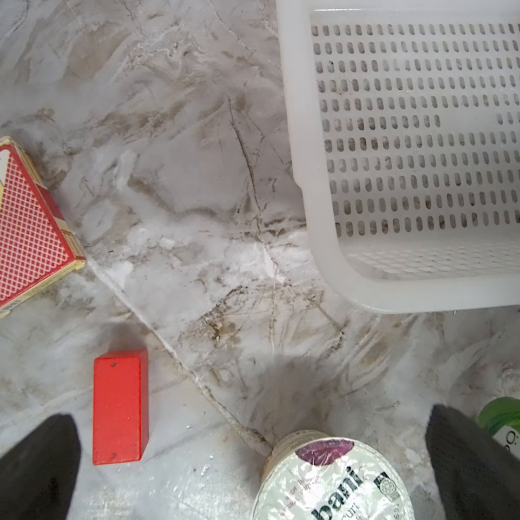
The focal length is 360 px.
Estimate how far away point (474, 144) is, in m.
0.30
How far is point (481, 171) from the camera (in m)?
0.29
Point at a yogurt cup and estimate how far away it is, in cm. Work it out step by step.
Pixel: (330, 484)
Edge pixels: (261, 482), (403, 482)
Span in the image = 403 - 261 = 142 px
Physical span ~ 8.0 cm
Depth = focal length * physical span / span in the image = 360 * 8.0 / 142 = 20.3 cm
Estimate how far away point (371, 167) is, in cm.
28.4
